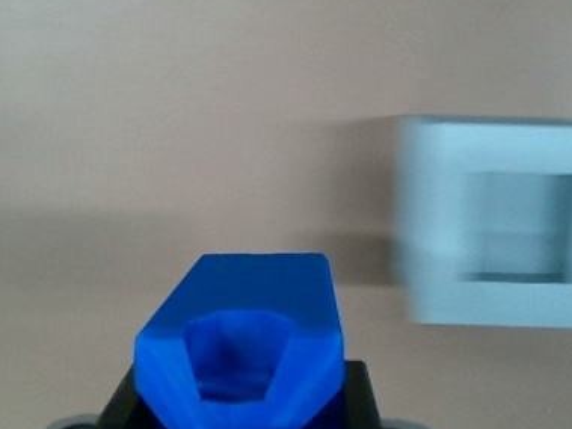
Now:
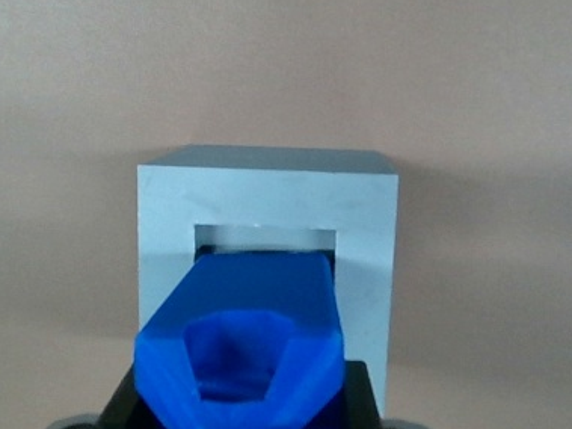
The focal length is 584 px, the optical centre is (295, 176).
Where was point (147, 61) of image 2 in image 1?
[371, 43]
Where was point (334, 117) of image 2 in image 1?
[529, 89]
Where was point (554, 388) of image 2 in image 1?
out of view
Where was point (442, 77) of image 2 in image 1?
out of view
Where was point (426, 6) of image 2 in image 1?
out of view
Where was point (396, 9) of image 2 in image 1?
out of view
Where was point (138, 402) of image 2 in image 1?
on the gripper
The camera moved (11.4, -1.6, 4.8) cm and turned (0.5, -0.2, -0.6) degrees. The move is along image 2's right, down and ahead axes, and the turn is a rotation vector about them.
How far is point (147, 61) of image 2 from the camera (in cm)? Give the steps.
Match in image 1: (371, 43)
Lens distortion: small
With the camera's turn undone = (371, 43) rotated by (-0.5, 0.2, 0.6) degrees = (374, 49)
Parallax in x = 374 - 147 = 227 px
Pixels from centre = 374 - 295 = 79 px
Depth = (focal length * move right - pixels from centre * move ahead) / parallax = (584 * 11.4 - 79 * 4.8) / 227 = (6657.6 - 379.2) / 227 = 6278.4 / 227 = 27.7 cm
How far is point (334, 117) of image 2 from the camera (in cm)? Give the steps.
Match in image 1: (529, 89)
Lens distortion: small
With the camera's turn undone = (529, 89) rotated by (-0.5, 0.2, 0.6) degrees = (532, 97)
Parallax in x = 532 - 334 = 198 px
Pixels from centre = 532 - 295 = 237 px
Depth = (focal length * move right - pixels from centre * move ahead) / parallax = (584 * 11.4 - 237 * 4.8) / 198 = (6657.6 - 1137.6) / 198 = 5520 / 198 = 27.9 cm
